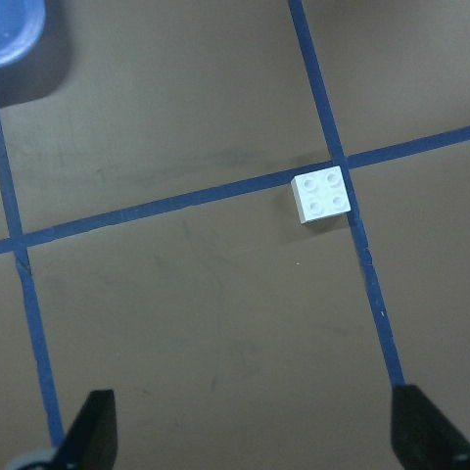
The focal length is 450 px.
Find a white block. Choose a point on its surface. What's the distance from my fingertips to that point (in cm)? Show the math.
Where the fingertips would meet: at (252, 402), depth ≈ 16.0 cm
White block: at (320, 196), depth ≈ 30.7 cm
Ahead = object depth - fingertip depth = 30.7 - 16.0 = 14.7 cm
Right of the fingertips ≈ 5.6 cm
Down from the fingertips ≈ -8.4 cm
Straight-line distance = √(ahead² + right² + down²) = √(14.7² + 5.6² + (-8.4)²) = 17.8 cm
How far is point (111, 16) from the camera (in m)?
0.341
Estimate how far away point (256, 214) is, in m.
0.327
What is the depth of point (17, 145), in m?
0.333
